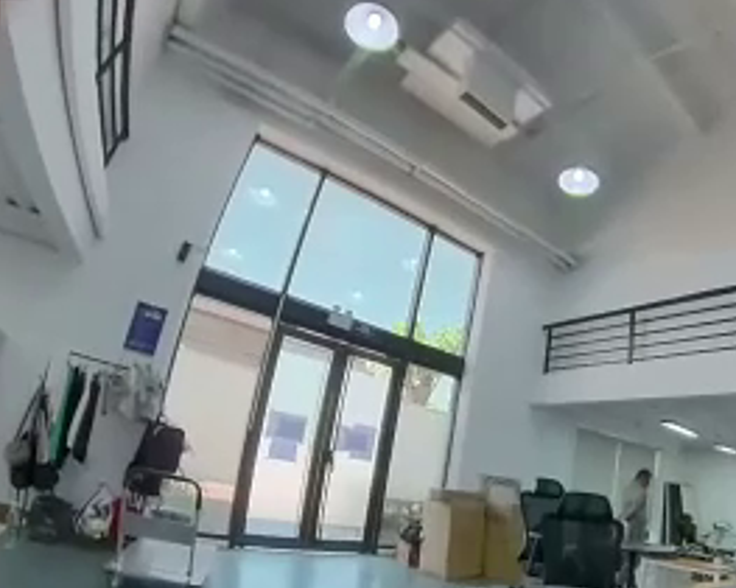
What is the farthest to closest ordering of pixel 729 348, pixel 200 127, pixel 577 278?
pixel 577 278 > pixel 200 127 > pixel 729 348

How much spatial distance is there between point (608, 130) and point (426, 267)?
333.9 cm

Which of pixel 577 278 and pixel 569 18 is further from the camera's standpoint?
pixel 577 278

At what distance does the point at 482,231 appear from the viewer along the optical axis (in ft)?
21.137

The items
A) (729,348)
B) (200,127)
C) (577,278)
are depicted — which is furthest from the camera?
(577,278)

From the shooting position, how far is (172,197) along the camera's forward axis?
180.72 inches

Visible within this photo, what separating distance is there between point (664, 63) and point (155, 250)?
6129mm

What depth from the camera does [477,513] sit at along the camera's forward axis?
4.349 meters

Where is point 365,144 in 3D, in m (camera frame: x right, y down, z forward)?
(-0.088, -1.875, 5.473)

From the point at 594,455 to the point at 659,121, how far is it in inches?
224.76

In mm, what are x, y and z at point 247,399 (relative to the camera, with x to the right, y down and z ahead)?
(-1344, 1097, 4704)

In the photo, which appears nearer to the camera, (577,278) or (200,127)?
(200,127)

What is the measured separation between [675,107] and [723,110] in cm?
81.4

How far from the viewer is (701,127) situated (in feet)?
15.348

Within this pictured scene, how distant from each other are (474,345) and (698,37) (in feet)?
16.493

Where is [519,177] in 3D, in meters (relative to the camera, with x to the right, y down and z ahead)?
(2.375, -2.003, 6.723)

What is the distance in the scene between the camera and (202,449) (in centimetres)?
436.1

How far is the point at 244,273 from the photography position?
5.006 metres

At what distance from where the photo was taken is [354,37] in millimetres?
4280

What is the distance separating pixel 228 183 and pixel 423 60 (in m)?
2.484

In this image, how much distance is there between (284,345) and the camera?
16.549 ft

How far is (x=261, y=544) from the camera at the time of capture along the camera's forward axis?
169.04 inches

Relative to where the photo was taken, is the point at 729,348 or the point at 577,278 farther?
the point at 577,278
